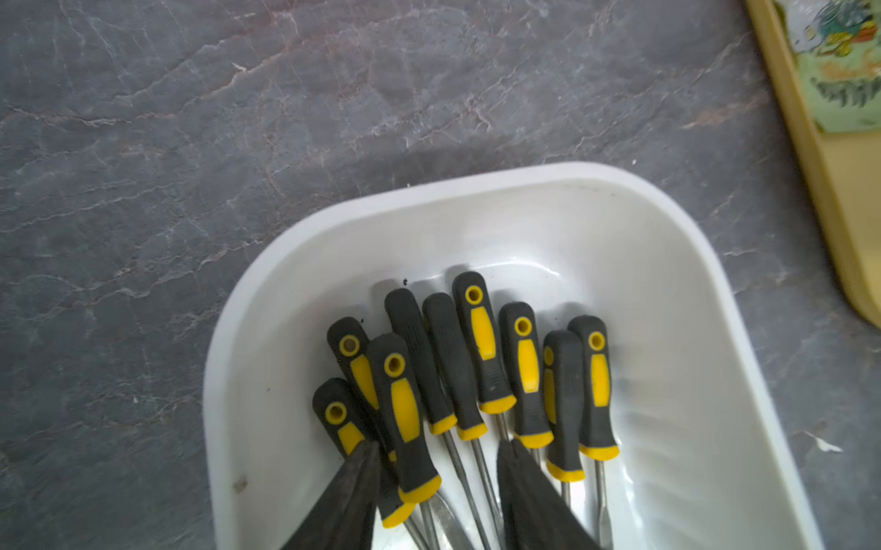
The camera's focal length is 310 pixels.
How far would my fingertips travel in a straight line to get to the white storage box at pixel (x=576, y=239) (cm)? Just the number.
10.3

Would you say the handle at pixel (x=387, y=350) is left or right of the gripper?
left

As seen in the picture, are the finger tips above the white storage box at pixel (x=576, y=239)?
no

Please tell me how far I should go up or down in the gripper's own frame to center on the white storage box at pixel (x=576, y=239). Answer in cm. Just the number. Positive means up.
3.9

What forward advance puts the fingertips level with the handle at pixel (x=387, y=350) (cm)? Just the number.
3.4

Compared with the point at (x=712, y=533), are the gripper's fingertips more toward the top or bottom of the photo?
top

